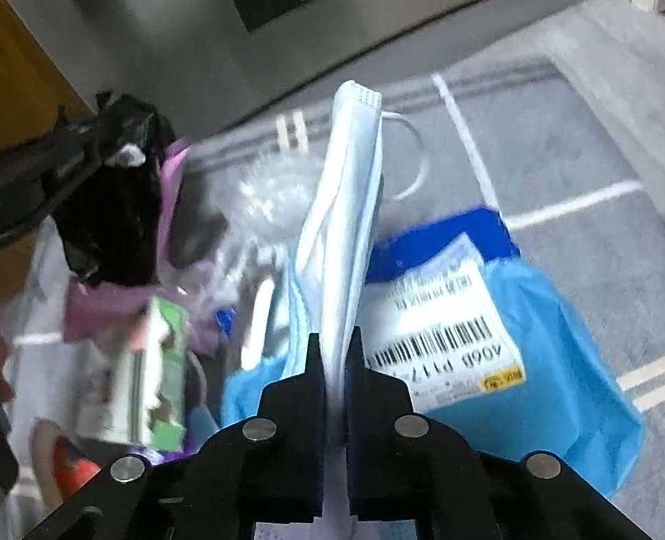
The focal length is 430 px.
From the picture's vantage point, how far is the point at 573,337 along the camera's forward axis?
162 millimetres

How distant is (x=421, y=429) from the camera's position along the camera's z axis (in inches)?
3.14

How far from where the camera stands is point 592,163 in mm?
238

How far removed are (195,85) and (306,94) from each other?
0.524 feet

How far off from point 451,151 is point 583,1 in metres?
0.745

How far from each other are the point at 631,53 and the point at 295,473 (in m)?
0.845

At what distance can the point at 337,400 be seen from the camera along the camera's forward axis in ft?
0.347

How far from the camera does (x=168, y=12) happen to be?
1.190ft

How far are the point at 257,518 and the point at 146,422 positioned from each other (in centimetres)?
11.9

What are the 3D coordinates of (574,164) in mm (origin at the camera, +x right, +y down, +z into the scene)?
(159, -67, 241)

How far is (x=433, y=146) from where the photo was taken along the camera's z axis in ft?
0.908

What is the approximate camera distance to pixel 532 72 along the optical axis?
284mm

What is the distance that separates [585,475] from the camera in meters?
0.146

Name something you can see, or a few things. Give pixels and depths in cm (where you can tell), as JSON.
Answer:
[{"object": "light blue face mask", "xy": [346, 199]}, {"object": "barcode label", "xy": [474, 338], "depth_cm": 17.5}, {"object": "bag", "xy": [114, 213], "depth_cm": 24.4}, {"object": "pink wrapper", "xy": [101, 310], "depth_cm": 23.9}]

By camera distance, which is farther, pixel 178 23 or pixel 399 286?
pixel 178 23

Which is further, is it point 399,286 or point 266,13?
point 266,13

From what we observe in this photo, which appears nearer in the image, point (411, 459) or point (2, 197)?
point (411, 459)

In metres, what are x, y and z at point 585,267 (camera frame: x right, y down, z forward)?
(0.144, 0.001, 0.212)
